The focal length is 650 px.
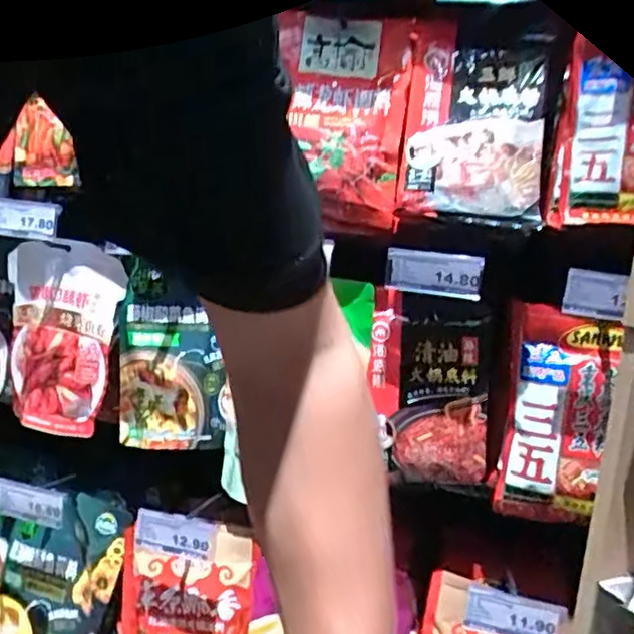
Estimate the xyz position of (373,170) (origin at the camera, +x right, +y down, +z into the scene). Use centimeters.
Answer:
(6.2, -16.2, 71.7)

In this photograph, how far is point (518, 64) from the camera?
679mm

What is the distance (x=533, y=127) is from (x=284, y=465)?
1.568ft

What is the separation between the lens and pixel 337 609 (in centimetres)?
31.0

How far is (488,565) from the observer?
2.532 feet

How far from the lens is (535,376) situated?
0.73 m

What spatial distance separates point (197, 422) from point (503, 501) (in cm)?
38.9

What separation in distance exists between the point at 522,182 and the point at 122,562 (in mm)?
697

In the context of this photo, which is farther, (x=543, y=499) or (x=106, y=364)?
(x=106, y=364)

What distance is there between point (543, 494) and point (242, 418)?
494 mm

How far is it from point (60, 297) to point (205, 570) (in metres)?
0.40

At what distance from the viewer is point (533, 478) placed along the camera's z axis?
2.366 feet

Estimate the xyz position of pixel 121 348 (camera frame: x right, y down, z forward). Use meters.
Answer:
(-0.256, 0.041, 0.852)

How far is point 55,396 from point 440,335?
0.51m

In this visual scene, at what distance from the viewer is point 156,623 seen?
2.661ft

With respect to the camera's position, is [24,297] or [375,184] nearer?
[375,184]

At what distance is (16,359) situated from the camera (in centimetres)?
90.6

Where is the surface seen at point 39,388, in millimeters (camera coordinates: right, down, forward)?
(-371, 96, 870)

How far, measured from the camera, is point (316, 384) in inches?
13.06

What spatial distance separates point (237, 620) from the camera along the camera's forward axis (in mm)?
809

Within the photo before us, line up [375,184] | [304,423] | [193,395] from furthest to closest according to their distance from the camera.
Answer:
[193,395] > [375,184] > [304,423]

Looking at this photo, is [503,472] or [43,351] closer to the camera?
[503,472]

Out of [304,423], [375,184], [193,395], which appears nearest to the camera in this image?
[304,423]
